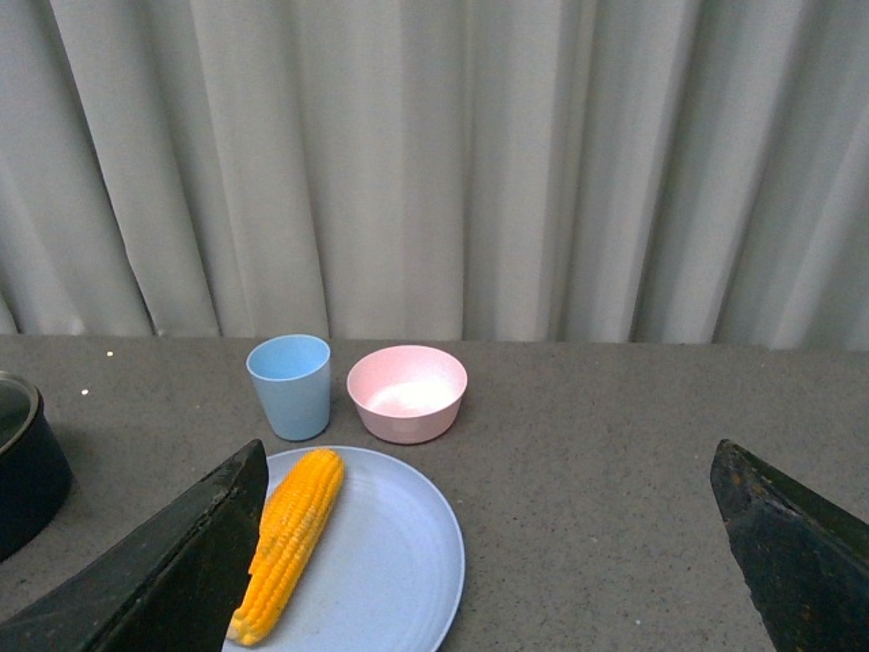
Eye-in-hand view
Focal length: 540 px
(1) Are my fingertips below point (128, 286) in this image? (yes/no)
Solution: Yes.
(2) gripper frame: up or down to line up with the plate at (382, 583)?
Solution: Down.
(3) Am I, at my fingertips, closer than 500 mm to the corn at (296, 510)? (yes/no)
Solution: Yes.
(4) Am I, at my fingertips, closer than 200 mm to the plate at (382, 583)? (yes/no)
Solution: No.
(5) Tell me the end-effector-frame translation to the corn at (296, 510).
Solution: 110 mm to the left, 242 mm down, 202 mm forward.
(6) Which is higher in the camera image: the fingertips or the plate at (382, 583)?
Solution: The fingertips.
